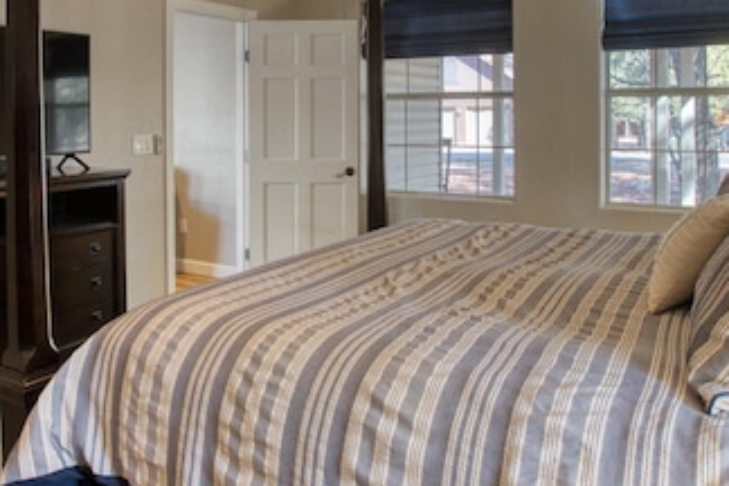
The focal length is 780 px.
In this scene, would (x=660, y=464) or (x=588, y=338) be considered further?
(x=588, y=338)

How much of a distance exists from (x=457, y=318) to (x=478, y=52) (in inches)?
154

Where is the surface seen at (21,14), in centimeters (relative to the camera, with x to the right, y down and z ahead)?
(-80, -53, 171)

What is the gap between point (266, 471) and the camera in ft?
4.58

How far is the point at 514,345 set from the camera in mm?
1484

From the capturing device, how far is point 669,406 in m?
1.24

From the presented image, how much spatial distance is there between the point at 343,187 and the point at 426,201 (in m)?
0.66

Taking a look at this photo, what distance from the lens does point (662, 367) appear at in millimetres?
1396

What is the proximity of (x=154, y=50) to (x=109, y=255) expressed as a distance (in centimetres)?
133

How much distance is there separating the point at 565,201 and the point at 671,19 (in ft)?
3.99

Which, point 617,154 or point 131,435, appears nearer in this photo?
point 131,435

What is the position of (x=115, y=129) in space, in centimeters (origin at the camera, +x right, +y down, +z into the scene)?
(-135, -62, 406)

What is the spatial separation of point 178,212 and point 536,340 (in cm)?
501

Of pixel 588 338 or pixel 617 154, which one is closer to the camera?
pixel 588 338

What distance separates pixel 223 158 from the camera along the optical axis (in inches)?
230

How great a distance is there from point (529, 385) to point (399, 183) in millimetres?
4410

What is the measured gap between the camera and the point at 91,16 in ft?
12.6

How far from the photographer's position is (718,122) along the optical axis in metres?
4.80

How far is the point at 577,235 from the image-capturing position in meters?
2.98

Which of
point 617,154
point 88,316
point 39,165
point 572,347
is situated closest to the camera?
point 572,347

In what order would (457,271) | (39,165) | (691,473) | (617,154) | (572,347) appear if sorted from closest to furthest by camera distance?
1. (691,473)
2. (572,347)
3. (39,165)
4. (457,271)
5. (617,154)

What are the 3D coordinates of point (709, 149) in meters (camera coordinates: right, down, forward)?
(2.01, -0.56, 4.84)

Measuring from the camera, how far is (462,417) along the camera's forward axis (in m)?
1.27
